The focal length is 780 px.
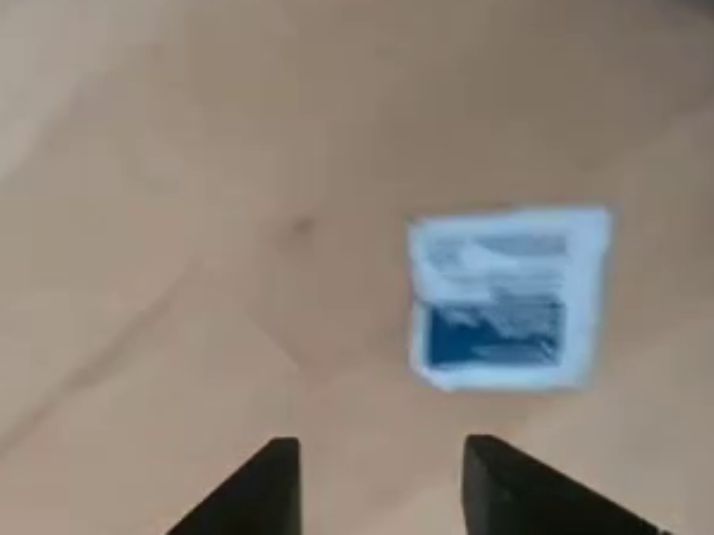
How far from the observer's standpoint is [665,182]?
0.193m

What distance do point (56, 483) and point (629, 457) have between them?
0.169m

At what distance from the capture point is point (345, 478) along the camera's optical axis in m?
0.225

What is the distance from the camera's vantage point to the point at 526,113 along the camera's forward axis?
0.611 ft

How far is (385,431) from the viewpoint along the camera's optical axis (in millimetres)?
219

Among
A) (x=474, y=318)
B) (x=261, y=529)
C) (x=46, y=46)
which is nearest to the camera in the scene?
(x=261, y=529)

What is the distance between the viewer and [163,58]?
17.9 cm

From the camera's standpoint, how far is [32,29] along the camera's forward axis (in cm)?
17.6

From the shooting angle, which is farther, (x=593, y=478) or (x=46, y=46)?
(x=593, y=478)

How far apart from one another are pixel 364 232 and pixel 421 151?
24 millimetres

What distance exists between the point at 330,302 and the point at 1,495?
0.120m

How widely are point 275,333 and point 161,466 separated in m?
0.057

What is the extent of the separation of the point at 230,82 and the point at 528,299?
93mm

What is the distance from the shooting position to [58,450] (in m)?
0.219

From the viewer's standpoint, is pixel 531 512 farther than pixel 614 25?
No

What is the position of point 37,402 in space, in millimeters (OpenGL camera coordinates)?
(-91, -38, -212)

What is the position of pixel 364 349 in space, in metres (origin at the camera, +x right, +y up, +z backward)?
(0.002, -0.022, -0.208)

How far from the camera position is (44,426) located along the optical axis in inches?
8.47

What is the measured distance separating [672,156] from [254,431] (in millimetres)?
130

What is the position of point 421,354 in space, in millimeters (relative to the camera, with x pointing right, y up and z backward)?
(17, -24, -209)

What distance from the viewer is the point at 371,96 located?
0.603 feet

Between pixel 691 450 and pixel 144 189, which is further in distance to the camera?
pixel 691 450

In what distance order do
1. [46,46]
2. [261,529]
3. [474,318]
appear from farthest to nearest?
[474,318]
[46,46]
[261,529]
